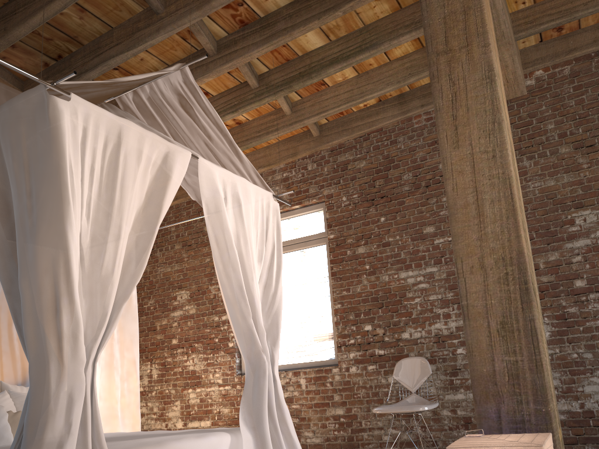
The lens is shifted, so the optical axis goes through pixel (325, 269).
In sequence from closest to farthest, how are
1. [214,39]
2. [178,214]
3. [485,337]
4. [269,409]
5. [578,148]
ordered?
[485,337]
[269,409]
[214,39]
[578,148]
[178,214]

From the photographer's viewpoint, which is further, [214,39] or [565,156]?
[565,156]

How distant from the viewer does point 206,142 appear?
11.5ft

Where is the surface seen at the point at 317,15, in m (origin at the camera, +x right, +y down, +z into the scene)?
(-0.07, -1.85, 3.77)

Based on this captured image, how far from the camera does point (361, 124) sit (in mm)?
5503

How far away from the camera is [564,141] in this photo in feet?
15.0

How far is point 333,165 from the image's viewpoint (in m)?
5.65

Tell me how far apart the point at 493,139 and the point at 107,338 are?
6.16 feet

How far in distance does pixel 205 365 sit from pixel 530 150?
4174 millimetres

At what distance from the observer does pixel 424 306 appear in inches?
194

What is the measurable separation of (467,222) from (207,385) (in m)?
4.56

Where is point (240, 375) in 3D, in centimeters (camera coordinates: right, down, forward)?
(-97, 121, 589)

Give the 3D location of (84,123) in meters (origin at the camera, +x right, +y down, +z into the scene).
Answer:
(-1.10, -0.67, 2.35)

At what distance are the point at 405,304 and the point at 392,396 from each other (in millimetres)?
883

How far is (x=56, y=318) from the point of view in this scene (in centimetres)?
209

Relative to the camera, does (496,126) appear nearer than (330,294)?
Yes

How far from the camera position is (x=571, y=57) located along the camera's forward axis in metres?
4.63

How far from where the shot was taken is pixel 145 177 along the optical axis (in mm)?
2658

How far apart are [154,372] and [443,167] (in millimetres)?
5200

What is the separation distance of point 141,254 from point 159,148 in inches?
24.3

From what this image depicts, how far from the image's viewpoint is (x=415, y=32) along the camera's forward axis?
13.3 ft

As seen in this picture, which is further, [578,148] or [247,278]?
[578,148]

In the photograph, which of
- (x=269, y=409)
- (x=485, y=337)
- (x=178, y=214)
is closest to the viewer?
(x=485, y=337)
